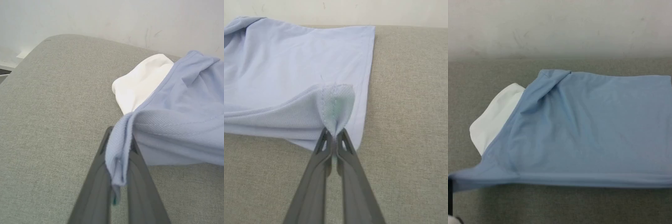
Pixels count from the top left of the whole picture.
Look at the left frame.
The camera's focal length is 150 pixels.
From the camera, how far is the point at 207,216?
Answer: 0.184 meters
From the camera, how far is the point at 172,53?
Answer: 0.579 meters
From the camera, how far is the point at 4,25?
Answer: 0.642 meters
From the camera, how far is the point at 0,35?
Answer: 0.692 meters
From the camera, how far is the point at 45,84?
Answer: 0.294 meters
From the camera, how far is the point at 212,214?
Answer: 0.185 meters
